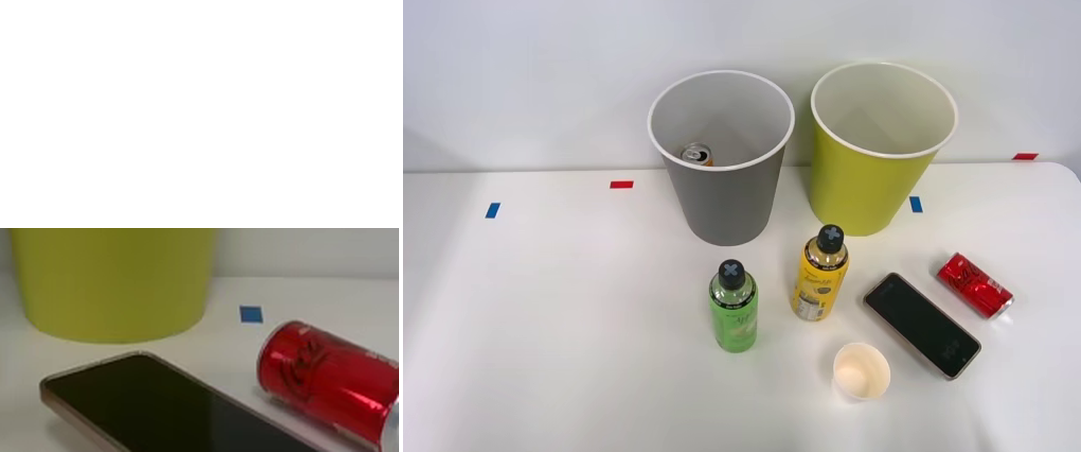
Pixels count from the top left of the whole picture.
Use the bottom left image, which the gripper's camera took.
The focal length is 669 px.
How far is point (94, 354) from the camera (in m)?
0.51
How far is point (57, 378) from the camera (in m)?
0.39
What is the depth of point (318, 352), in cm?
40.1
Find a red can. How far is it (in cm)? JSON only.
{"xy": [350, 386], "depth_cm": 38.0}
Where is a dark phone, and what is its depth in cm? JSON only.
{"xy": [187, 441], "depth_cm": 33.0}
